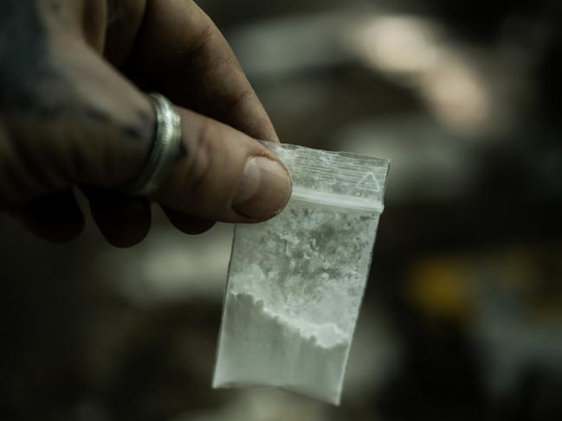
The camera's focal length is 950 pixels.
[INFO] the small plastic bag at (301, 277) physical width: 3 centimeters
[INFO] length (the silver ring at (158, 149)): 2 centimeters
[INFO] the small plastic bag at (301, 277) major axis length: 6 centimeters
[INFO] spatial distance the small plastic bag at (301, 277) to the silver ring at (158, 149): 5 centimeters
